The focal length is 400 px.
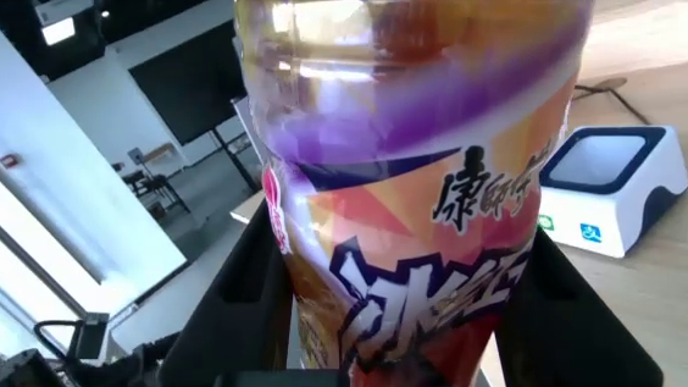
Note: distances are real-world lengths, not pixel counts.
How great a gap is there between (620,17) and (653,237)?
0.429 m

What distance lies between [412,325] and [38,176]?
342.2 cm

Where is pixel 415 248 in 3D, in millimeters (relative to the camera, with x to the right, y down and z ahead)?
(13, 10, 74)

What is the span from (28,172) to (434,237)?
11.282ft

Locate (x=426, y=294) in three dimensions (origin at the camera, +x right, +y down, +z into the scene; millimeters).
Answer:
(16, 20, 79)

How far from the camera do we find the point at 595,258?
1.168ft

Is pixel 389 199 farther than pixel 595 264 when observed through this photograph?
No

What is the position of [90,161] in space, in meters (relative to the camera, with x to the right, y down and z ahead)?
(-1.819, -0.227, 2.927)

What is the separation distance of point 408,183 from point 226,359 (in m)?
0.044

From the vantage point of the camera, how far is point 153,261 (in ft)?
10.405

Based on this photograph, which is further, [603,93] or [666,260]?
[603,93]

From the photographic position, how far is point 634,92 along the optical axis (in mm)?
567

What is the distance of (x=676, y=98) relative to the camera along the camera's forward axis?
0.503 metres

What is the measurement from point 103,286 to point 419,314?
3.541 m

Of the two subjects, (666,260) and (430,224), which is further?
(666,260)

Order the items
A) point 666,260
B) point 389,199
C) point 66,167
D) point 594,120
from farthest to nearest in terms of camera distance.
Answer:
point 66,167 → point 594,120 → point 666,260 → point 389,199

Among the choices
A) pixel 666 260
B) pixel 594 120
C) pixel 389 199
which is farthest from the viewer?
pixel 594 120

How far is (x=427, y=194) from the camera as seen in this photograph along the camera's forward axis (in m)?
0.068

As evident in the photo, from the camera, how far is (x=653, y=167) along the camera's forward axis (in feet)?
1.078

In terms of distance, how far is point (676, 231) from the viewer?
0.338 m

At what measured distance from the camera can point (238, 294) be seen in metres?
0.089

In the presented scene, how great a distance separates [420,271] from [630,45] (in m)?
0.735

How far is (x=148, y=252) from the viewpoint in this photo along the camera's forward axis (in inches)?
123.95
